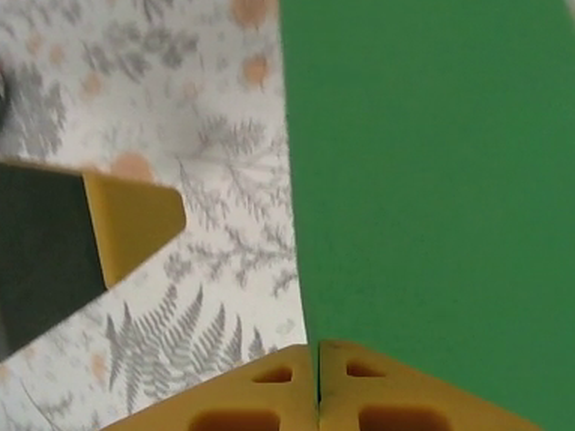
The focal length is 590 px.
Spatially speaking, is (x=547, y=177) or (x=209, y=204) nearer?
(x=547, y=177)

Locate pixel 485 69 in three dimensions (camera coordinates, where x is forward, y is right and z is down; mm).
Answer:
(235, 82, -60)

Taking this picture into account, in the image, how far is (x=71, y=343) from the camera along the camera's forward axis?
42.3 cm

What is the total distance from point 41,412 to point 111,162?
196mm

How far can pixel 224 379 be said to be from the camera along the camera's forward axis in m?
0.082

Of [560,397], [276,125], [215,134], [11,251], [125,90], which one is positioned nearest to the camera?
[11,251]

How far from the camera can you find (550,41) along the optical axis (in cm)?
22.8

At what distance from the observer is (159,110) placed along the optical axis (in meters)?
0.361

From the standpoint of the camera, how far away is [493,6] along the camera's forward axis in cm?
23.8

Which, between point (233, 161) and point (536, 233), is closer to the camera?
point (536, 233)

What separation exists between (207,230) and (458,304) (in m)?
0.161

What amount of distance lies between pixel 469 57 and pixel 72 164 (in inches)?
11.23

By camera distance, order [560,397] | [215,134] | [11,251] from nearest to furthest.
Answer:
[11,251]
[560,397]
[215,134]

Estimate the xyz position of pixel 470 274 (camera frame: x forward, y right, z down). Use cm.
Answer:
(23.0, 7.1, 2.2)

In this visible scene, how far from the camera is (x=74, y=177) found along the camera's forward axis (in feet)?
0.584

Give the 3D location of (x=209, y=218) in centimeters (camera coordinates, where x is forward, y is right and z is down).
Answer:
(34.2, -4.4, 0.1)

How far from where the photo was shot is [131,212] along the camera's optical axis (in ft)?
0.623

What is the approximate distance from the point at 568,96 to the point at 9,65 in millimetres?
401

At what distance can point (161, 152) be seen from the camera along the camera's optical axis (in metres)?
0.362

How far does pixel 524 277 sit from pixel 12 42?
40.5cm

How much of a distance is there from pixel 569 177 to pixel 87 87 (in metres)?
0.310

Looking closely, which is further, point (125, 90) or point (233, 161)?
point (125, 90)

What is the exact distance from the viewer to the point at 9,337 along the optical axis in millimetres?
175
